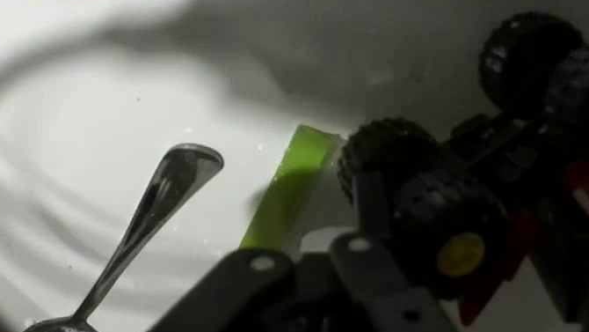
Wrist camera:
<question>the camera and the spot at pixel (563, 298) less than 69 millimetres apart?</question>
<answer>No.</answer>
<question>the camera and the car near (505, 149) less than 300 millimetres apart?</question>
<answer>Yes.</answer>
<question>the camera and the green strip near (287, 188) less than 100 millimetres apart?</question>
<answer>No.</answer>
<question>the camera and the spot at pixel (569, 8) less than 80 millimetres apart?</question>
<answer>No.</answer>
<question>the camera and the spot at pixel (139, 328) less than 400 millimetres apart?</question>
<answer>Yes.</answer>
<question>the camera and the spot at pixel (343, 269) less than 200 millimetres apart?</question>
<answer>Yes.</answer>
